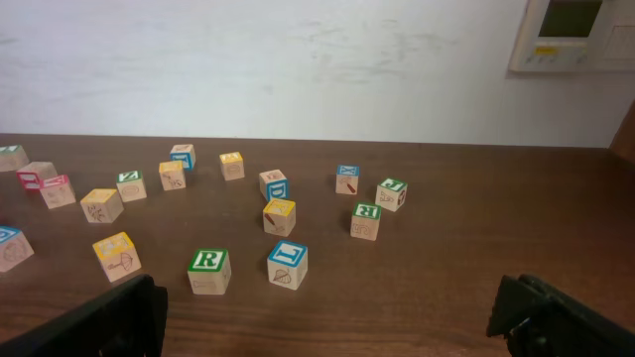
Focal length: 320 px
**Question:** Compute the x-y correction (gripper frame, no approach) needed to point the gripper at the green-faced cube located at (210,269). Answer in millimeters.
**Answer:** 96 millimeters left, then 127 millimeters down

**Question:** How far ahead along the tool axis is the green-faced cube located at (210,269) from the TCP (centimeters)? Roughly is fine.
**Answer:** ~16 centimeters

